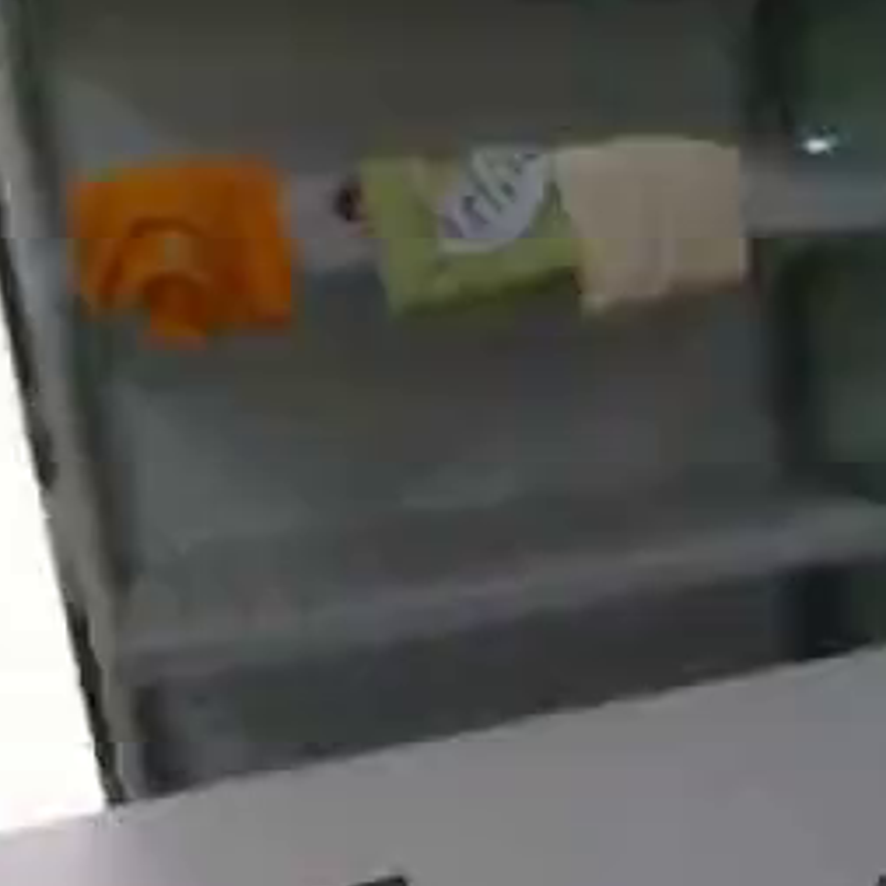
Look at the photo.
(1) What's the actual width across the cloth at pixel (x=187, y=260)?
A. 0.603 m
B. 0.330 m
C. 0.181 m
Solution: C
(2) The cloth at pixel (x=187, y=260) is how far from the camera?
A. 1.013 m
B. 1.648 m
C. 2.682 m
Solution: A
